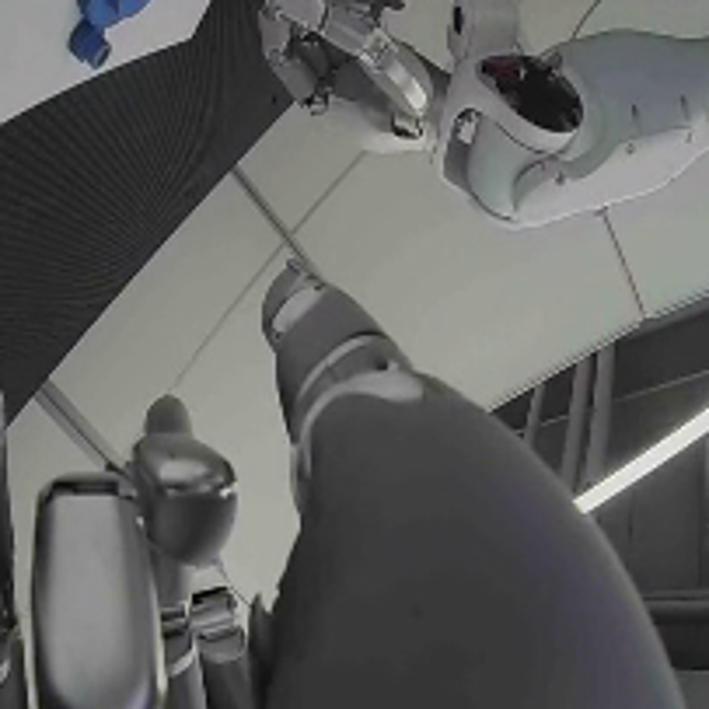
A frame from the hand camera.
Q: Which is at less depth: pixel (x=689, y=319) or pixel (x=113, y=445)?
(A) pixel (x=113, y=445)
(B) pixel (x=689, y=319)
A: (A)
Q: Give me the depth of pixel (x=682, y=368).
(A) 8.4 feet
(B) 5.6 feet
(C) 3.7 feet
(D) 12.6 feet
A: (D)
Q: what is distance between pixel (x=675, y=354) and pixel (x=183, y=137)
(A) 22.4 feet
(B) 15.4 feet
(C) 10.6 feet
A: (B)
